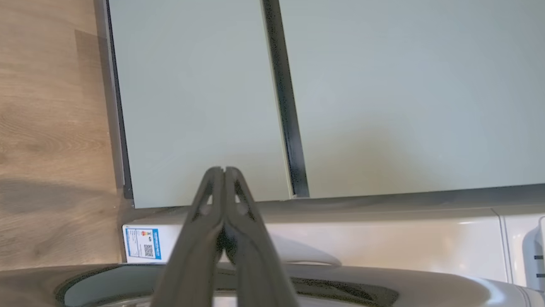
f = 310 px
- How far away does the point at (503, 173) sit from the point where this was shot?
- about 39.3cm
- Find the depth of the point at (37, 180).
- about 55.8cm
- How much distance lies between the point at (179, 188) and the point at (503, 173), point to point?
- about 50.0cm
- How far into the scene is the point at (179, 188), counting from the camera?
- about 60.4cm
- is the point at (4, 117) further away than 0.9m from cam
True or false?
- false
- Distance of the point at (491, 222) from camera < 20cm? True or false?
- false
